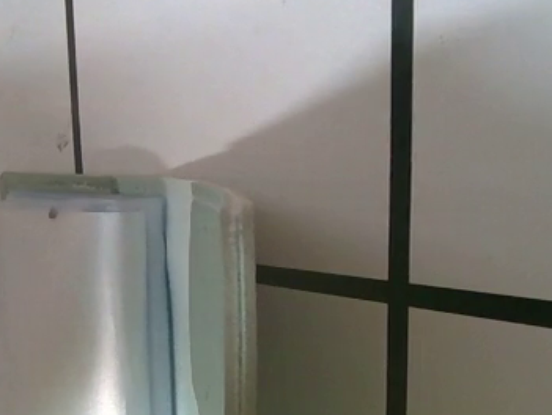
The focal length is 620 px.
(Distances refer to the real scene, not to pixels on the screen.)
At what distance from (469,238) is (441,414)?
0.029m

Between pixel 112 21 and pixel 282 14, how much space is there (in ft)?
0.181

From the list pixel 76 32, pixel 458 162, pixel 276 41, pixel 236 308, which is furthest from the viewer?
pixel 76 32

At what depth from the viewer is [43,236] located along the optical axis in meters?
0.133

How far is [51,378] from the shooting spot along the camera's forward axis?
0.435 feet

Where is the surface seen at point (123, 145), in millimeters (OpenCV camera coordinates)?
(-38, -15, 155)

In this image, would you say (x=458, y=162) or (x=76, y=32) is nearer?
(x=458, y=162)

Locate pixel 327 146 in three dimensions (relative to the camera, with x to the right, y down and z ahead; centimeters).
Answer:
(0.9, -1.1, 11.3)

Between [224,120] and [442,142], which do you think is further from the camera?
[224,120]

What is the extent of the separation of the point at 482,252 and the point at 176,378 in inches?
2.74

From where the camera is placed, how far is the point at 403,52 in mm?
103

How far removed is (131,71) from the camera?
15.0 cm

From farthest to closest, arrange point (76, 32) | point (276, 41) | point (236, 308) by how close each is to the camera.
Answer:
point (76, 32) → point (276, 41) → point (236, 308)

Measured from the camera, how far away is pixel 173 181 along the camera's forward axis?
130mm

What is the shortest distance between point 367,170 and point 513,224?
26 mm

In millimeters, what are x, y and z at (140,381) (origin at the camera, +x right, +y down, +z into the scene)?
(-29, 37, 127)

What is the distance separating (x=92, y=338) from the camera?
0.127m

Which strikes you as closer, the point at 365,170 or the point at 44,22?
the point at 365,170

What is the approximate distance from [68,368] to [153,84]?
67mm

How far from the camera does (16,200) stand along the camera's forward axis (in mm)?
141

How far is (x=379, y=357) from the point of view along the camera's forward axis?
10.8 cm

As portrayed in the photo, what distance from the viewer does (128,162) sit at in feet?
0.504

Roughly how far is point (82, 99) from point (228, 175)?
5.8cm
